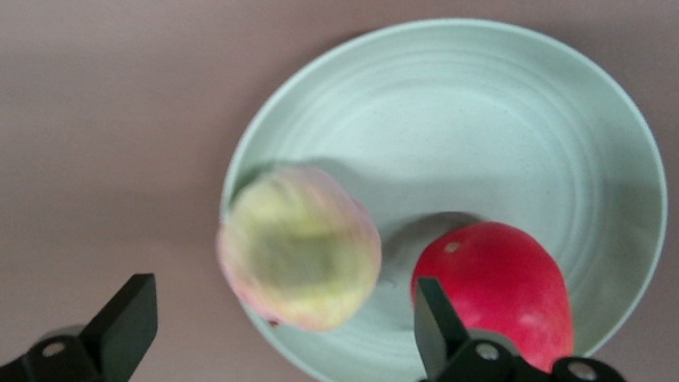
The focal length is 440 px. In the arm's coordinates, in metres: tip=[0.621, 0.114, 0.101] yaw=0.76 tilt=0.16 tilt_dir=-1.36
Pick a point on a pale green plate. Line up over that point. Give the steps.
Pale green plate: at (488, 124)
Spot straight below the gripper: (294, 263)
Error right in the image ≈ 0.097 m
Error up in the image ≈ 0.039 m
Image right, in the arm's axes = (cos(yaw), sin(yaw)) = (cos(0.76), sin(0.76)) = (0.725, 0.689)
Image up, in the arm's axes = (-sin(yaw), cos(yaw)) = (-0.689, 0.725)
Move = error right × image right + error up × image up = 0.097 × (0.725, 0.689) + 0.039 × (-0.689, 0.725) = (0.043, 0.095) m
Target = tip + move = (0.621, 0.114) + (0.043, 0.095) = (0.664, 0.209) m
Length of the move = √(0.043² + 0.095²) = 0.104 m
Lined up before the move (within 0.02 m)? 0.104 ≥ 0.02, so no
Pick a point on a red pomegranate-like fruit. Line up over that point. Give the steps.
Red pomegranate-like fruit: at (498, 290)
Spot straight below the gripper: (294, 263)
Error right in the image ≈ 0.089 m
Error up in the image ≈ -0.022 m
Image right, in the arm's axes = (cos(yaw), sin(yaw)) = (cos(0.76), sin(0.76)) = (0.725, 0.689)
Image up, in the arm's axes = (-sin(yaw), cos(yaw)) = (-0.689, 0.725)
Move = error right × image right + error up × image up = 0.089 × (0.725, 0.689) + (-0.022) × (-0.689, 0.725) = (0.080, 0.045) m
Target = tip + move = (0.621, 0.114) + (0.080, 0.045) = (0.701, 0.159) m
Length of the move = √(0.080² + 0.045²) = 0.092 m
Lined up before the move (within 0.02 m)? 0.092 ≥ 0.02, so no
